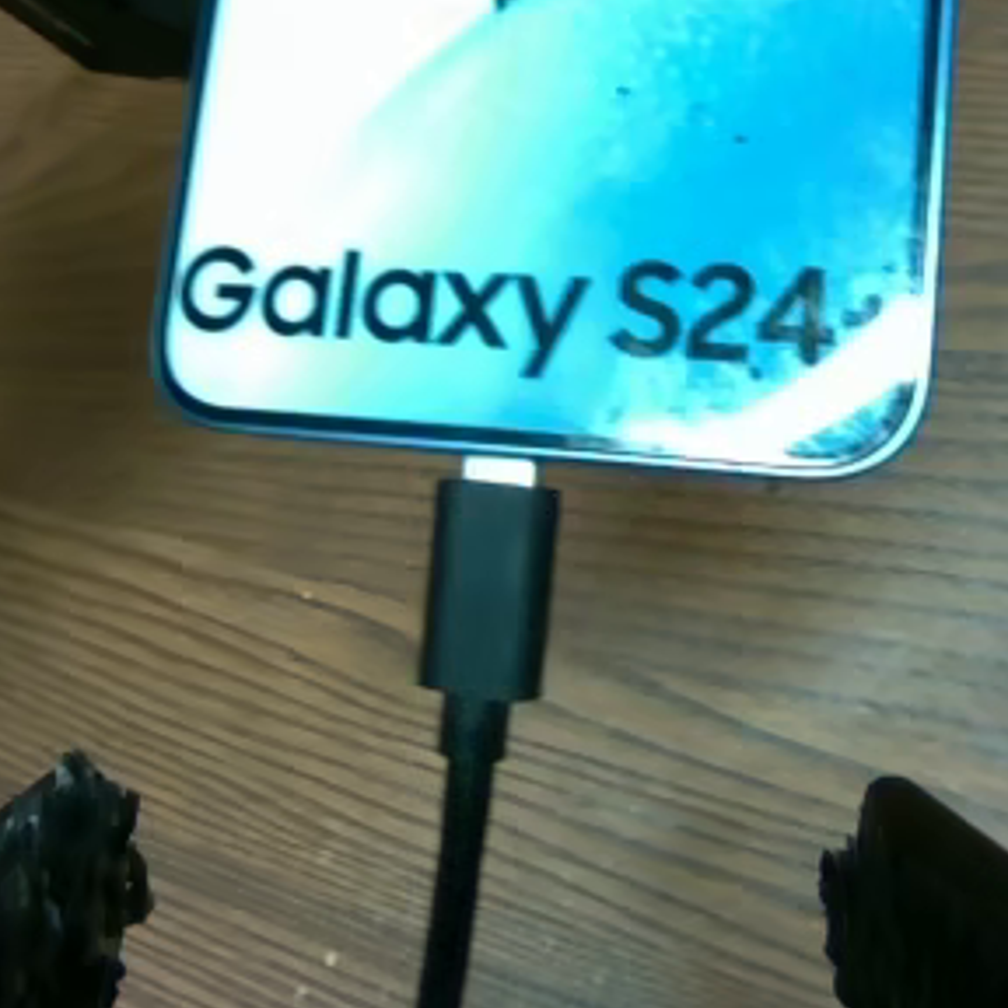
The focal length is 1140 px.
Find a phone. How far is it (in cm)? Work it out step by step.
Location: (554, 243)
Opposite edges: (197, 87), (944, 138)
Size in the image = √((944 − 197)² + (138 − 87)²) = 749 px
Real size ≈ 7.2 cm
Depth = focal length × real size / size in the image = 1140 × 7.2 / 749 = 11.0 cm
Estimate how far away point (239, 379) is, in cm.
11.1
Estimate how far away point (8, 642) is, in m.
0.322
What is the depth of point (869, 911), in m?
0.091
